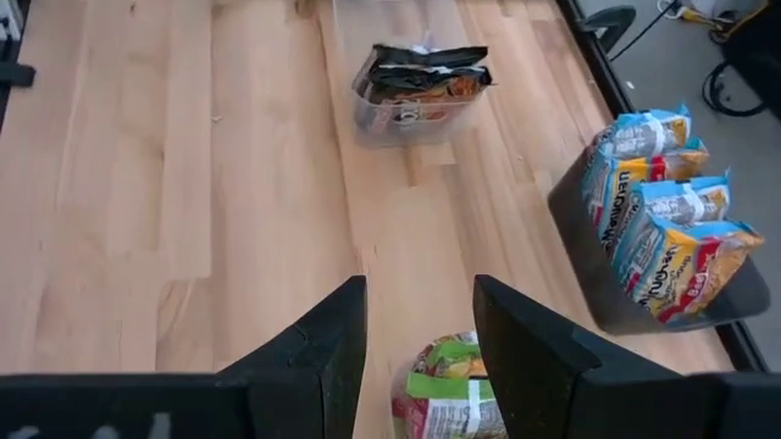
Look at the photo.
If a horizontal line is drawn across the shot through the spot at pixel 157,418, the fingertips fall above it.
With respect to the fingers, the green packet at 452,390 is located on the right.
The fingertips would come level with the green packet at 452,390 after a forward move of 4 in.
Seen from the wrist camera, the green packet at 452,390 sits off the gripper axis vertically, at 5 in down.
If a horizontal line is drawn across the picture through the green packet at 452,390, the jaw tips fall above it.
